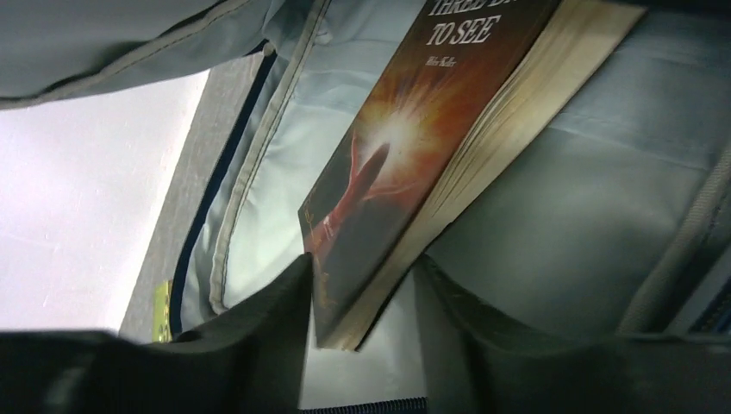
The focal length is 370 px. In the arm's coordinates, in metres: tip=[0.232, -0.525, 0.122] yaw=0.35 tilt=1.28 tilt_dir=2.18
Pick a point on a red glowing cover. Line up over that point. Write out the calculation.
Red glowing cover: pixel (471, 38)
Where the gripper would land: (366, 254)
Offset right in the image ≈ 0.050 m
Offset up in the image ≈ 0.082 m
Image right, in the arm's axes = (cos(yaw), sin(yaw)) = (cos(0.35), sin(0.35)) = (0.939, 0.343)
Image up, in the arm's axes = (-sin(yaw), cos(yaw)) = (-0.343, 0.939)
Move = offset right * image right + offset up * image up = 0.050 * (0.939, 0.343) + 0.082 * (-0.343, 0.939) = (0.019, 0.094) m
Goal = tip + move = (0.232, -0.525) + (0.019, 0.094) = (0.251, -0.431) m
Length of the move = sqrt(0.019^2 + 0.094^2) = 0.096 m
Lined up to begin with (within 0.02 m)? 0.096 >= 0.02, so no
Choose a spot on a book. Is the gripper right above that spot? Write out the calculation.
Book: pixel (450, 108)
Where the gripper would land: (366, 254)
Offset right in the image ≈ 0.042 m
Offset up in the image ≈ 0.050 m
Image right, in the arm's axes = (cos(yaw), sin(yaw)) = (cos(0.35), sin(0.35)) = (0.939, 0.343)
Image up, in the arm's axes = (-sin(yaw), cos(yaw)) = (-0.343, 0.939)
Move = offset right * image right + offset up * image up = 0.042 * (0.939, 0.343) + 0.050 * (-0.343, 0.939) = (0.022, 0.061) m
Goal = tip + move = (0.232, -0.525) + (0.022, 0.061) = (0.254, -0.464) m
Length of the move = sqrt(0.022^2 + 0.061^2) = 0.065 m
Lined up (within 0.02 m)? 0.065 >= 0.02, so no
